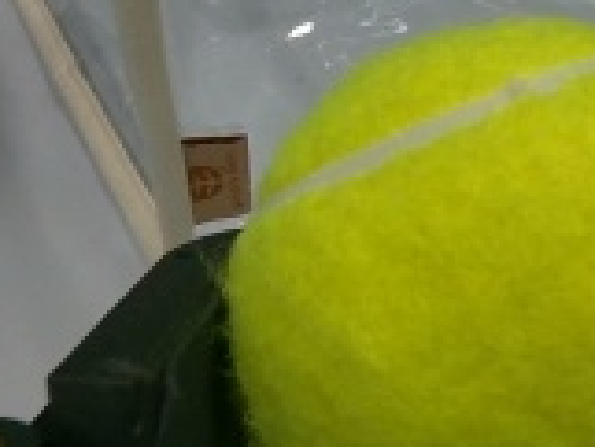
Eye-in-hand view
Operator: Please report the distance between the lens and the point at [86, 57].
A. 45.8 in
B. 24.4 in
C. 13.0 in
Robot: C. 13.0 in
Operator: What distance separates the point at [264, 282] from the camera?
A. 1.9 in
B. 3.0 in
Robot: B. 3.0 in
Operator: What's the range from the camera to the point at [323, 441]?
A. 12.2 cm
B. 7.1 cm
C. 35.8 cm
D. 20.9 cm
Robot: B. 7.1 cm
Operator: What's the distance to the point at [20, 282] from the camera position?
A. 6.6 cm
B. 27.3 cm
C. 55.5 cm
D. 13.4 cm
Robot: B. 27.3 cm
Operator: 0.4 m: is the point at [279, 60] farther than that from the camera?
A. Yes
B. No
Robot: B. No
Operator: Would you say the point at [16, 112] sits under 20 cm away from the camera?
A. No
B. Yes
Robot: A. No
